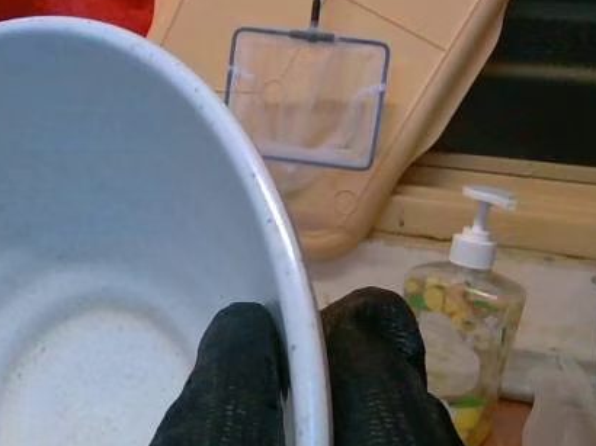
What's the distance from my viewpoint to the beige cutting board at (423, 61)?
Approx. 509 mm

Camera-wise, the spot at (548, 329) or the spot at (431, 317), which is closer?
The spot at (431, 317)

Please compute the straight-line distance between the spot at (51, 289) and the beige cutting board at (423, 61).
Approx. 426 mm

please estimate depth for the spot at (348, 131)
Approx. 486 mm

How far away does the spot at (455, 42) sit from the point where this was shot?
Approx. 507 mm

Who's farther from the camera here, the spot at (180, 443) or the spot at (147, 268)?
The spot at (147, 268)

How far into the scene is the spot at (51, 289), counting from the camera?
Approx. 148 mm

